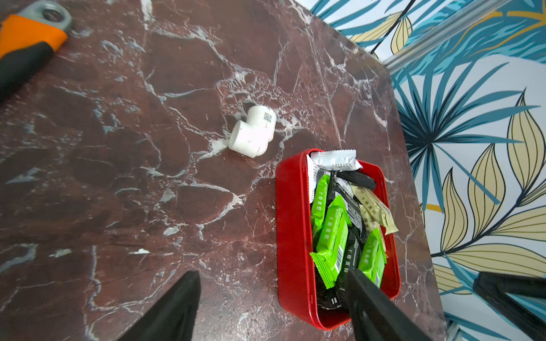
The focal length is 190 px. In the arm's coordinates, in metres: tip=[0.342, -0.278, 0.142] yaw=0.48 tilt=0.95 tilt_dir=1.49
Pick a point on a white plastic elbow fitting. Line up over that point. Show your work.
White plastic elbow fitting: pixel (251, 137)
Spot straight below the gripper: (198, 254)
Offset right in the picture ≈ 0.035 m
Offset up in the picture ≈ 0.116 m
Picture right, in the arm's axes = (cos(yaw), sin(yaw)) = (cos(0.48), sin(0.48)) = (0.887, 0.462)
Picture up, in the arm's axes = (-sin(yaw), cos(yaw)) = (-0.462, 0.887)
Move = offset right * picture right + offset up * picture up = 0.035 * (0.887, 0.462) + 0.116 * (-0.462, 0.887) = (-0.023, 0.119) m
New position = tip + move = (0.342, -0.278) + (-0.023, 0.119) = (0.319, -0.159) m
Distance to move = sqrt((-0.023)^2 + 0.119^2) = 0.121 m
Lined up already (within 0.02 m)? 0.121 >= 0.02, so no
